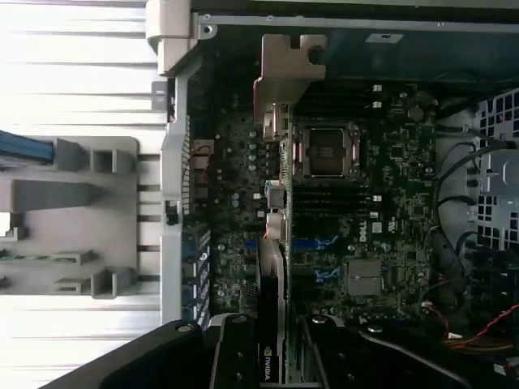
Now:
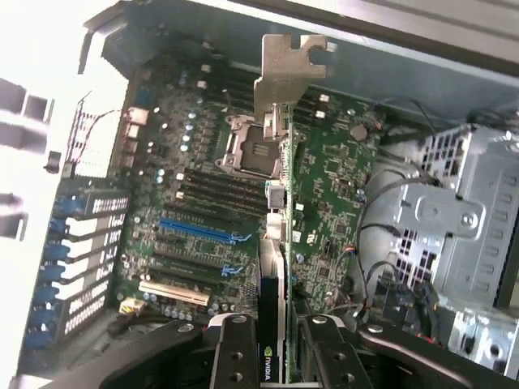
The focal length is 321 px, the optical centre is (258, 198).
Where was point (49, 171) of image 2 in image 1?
[169, 221]
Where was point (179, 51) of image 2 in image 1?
[228, 75]
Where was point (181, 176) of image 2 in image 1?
[257, 195]
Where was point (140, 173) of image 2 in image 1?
[216, 201]
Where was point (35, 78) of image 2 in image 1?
[87, 133]
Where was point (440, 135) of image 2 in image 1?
[498, 98]
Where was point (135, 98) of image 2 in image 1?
[194, 131]
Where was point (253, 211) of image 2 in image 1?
[331, 213]
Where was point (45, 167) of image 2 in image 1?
[164, 217]
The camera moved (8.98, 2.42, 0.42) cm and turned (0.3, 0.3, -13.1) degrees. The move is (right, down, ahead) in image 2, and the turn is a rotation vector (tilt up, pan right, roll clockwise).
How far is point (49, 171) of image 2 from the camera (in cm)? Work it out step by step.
Match in image 1: (169, 221)
Lens distortion: small
Corrected for the turn = (169, 221) rotated by (-0.3, -0.3, 13.1) degrees = (164, 202)
Disparity in x = 164 - 49 = 115 px
Pixels from centre = 164 - 258 = -94 px
Depth = (focal length · move right - pixels from centre · move ahead) / disparity = (321 · 8.98 - (-94) · 0.42) / 115 = (2882.58 - (-39.48)) / 115 = 2922.06 / 115 = 25.4 cm
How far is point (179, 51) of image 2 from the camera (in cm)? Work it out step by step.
Match in image 1: (228, 75)
Lens distortion: small
Corrected for the turn = (228, 75) rotated by (-0.3, -0.3, 13.1) degrees = (255, 73)
Disparity in x = 255 - 179 = 76 px
Pixels from centre = 255 - 258 = -3 px
Depth = (focal length · move right - pixels from centre · move ahead) / disparity = (321 · 8.98 - (-3) · 0.42) / 76 = (2882.58 - (-1.26)) / 76 = 2883.84 / 76 = 37.9 cm
